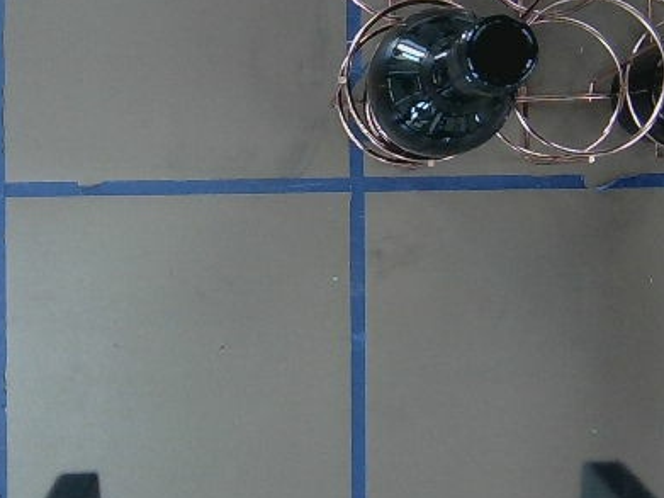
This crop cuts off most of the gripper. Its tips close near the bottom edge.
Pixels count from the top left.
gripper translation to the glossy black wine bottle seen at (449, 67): right 5.4 cm, up 9.4 cm, forward 15.1 cm
